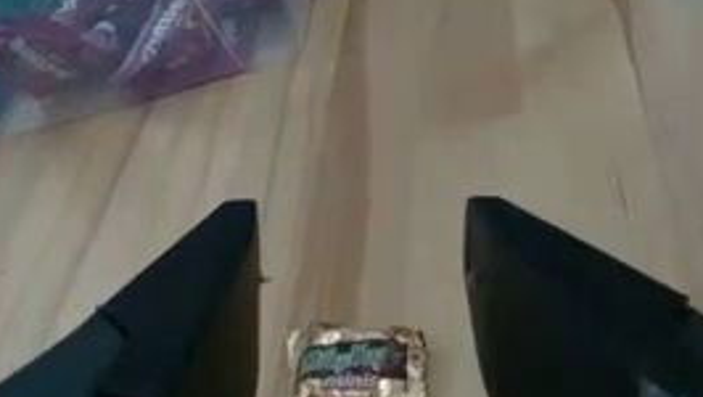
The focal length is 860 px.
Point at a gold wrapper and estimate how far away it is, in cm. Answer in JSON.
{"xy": [358, 369], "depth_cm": 27.7}
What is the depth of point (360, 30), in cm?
46.5
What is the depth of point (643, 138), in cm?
31.8
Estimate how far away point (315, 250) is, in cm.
34.5
